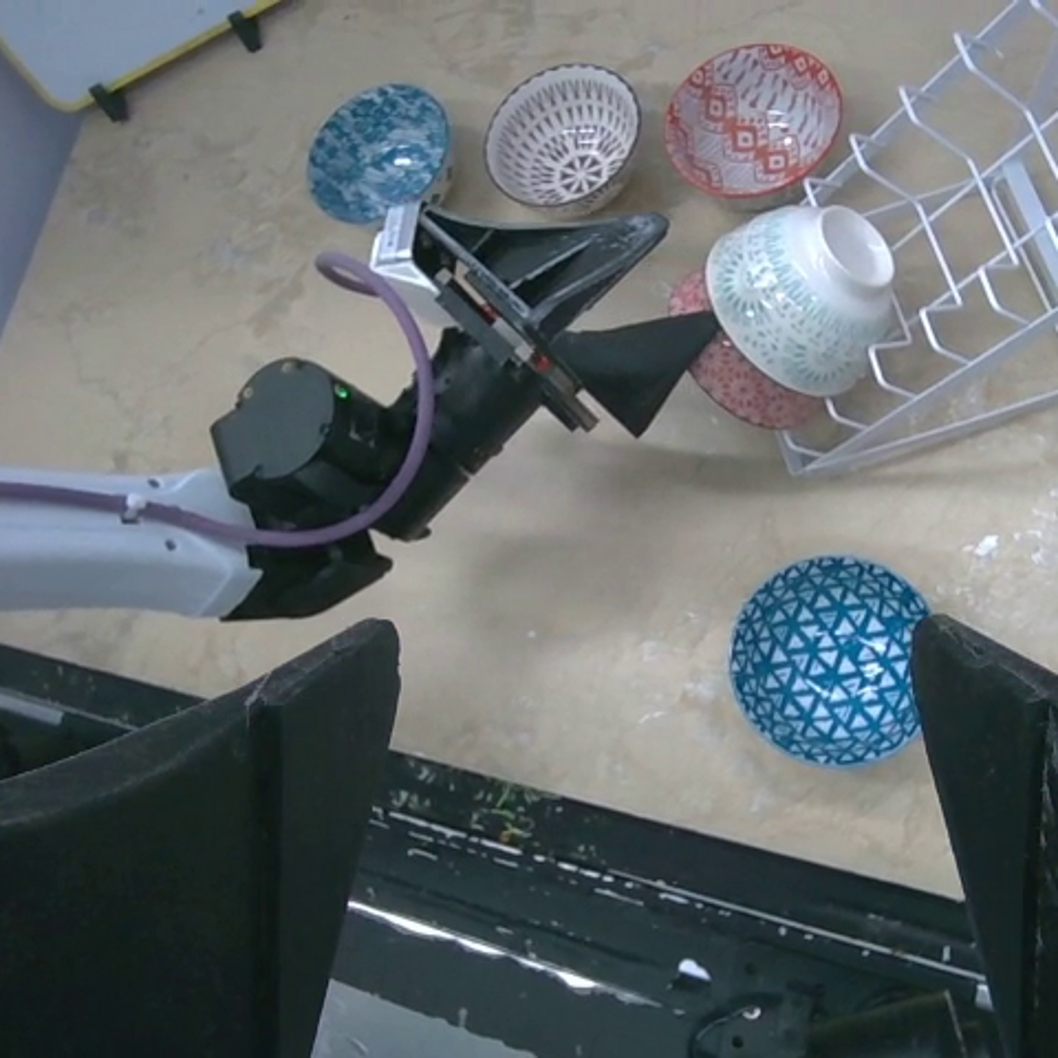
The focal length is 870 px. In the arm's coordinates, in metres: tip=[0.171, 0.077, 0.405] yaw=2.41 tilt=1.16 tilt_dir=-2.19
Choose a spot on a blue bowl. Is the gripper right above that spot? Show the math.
Blue bowl: pixel (823, 638)
Where the gripper would land: (818, 723)
Gap right in the image ≈ 0.005 m
Gap up in the image ≈ 0.051 m
Image right, in the arm's axes = (cos(yaw), sin(yaw)) = (cos(2.41), sin(2.41)) = (-0.744, 0.668)
Image up, in the arm's axes = (-sin(yaw), cos(yaw)) = (-0.668, -0.744)
Move = gap right × image right + gap up × image up = 0.005 × (-0.744, 0.668) + 0.051 × (-0.668, -0.744) = (-0.038, -0.035) m
Goal = tip + move = (0.171, 0.077) + (-0.038, -0.035) = (0.133, 0.042) m
Distance to move = √((-0.038)² + (-0.035)²) = 0.052 m
Lined up (within 0.02 m)? 0.052 ≥ 0.02, so no
